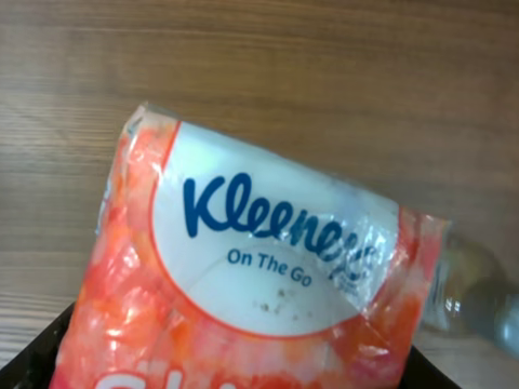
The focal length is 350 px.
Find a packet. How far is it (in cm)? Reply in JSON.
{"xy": [256, 282], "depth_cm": 6.1}
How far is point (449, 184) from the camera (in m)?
0.315
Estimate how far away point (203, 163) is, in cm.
6.1
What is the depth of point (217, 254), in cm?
6.1
